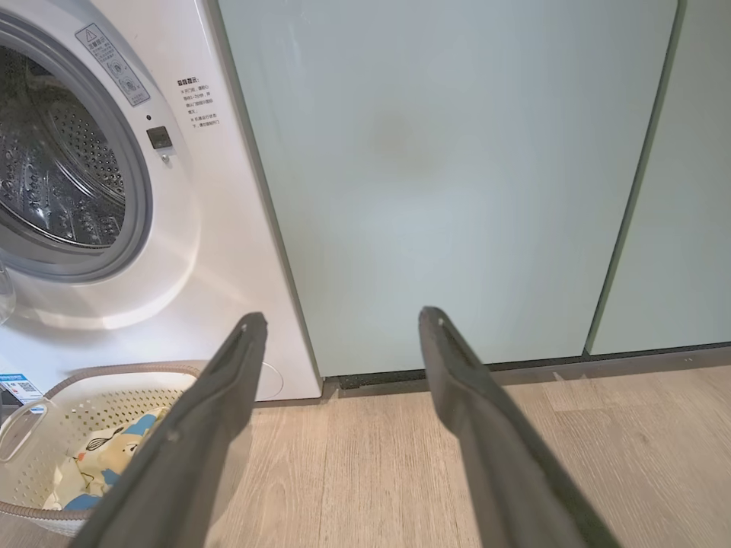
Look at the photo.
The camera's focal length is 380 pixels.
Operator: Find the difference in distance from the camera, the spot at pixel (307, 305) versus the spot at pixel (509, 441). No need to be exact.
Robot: 0.46 m, approximately.
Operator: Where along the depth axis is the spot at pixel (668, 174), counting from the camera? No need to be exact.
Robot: Maybe 0.43 m.
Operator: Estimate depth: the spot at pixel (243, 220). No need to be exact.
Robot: Roughly 0.44 m.
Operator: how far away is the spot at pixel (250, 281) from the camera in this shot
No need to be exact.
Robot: Depth: 0.50 m.
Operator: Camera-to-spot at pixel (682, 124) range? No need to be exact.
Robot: Roughly 0.40 m.
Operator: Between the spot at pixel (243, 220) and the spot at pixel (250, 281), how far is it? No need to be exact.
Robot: Estimated: 0.09 m.
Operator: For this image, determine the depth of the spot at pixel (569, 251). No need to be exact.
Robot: Roughly 0.49 m.
